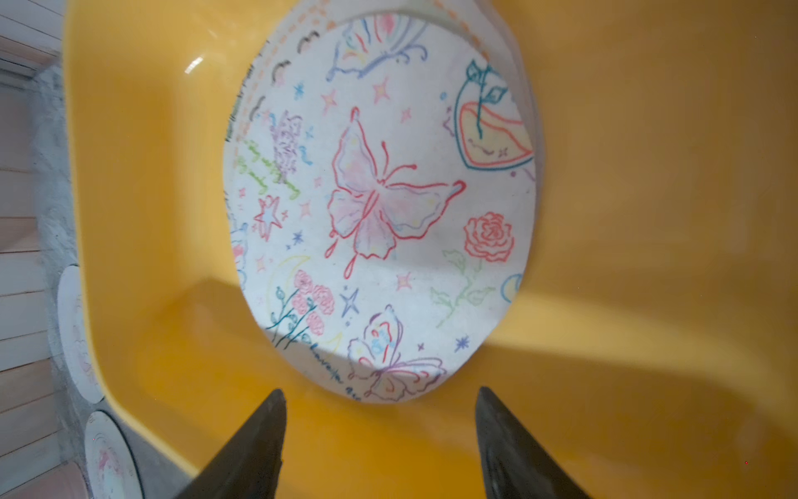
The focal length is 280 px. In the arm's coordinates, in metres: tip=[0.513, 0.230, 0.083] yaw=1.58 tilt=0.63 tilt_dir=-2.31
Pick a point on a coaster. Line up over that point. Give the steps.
Coaster: pixel (380, 158)
Going straight down, the gripper lands at: (428, 357)
Error right in the picture: about -0.025 m
Error up in the picture: about 0.088 m
Picture right, in the arm's axes = (cos(yaw), sin(yaw)) = (cos(1.58), sin(1.58)) = (-0.009, 1.000)
Picture up, in the arm's axes = (-sin(yaw), cos(yaw)) = (-1.000, -0.009)
Move = error right * picture right + error up * picture up = -0.025 * (-0.009, 1.000) + 0.088 * (-1.000, -0.009) = (-0.088, -0.026) m
New position = tip + move = (0.513, 0.230) + (-0.088, -0.026) = (0.425, 0.204) m
Distance to move = sqrt((-0.088)^2 + (-0.026)^2) = 0.092 m
Already lined up (within 0.02 m)? 0.092 >= 0.02, so no
